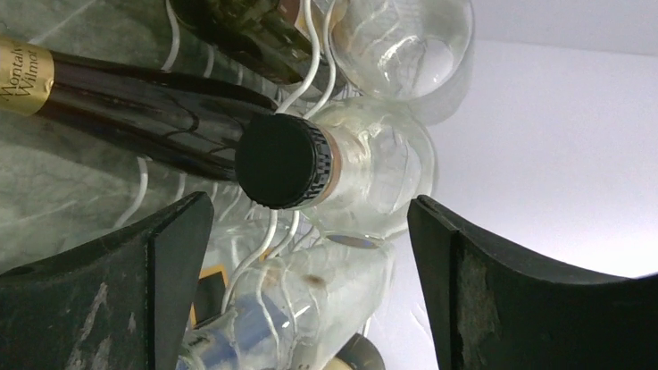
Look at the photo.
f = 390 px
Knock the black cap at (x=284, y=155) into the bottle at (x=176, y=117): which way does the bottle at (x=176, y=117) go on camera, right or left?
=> left
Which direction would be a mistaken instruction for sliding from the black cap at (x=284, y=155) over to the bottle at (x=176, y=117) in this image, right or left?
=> right
